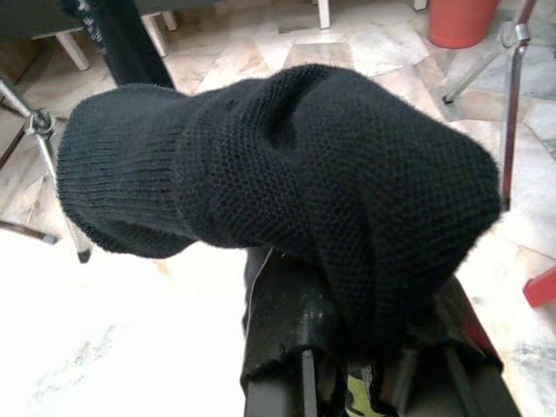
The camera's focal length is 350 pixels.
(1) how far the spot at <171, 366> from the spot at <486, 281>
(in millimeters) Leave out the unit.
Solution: 674
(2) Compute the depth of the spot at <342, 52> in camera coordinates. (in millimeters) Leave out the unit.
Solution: 1249
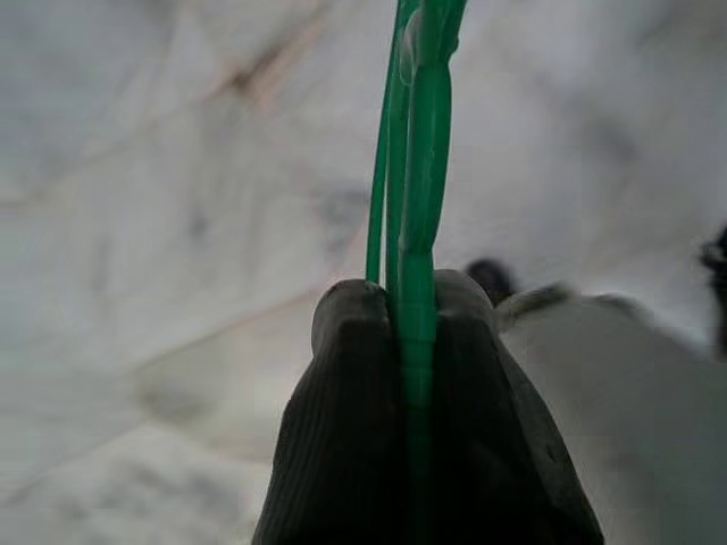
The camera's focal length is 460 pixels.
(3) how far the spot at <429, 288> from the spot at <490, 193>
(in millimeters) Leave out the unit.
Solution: 555
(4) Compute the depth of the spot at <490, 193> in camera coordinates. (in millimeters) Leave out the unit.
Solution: 595
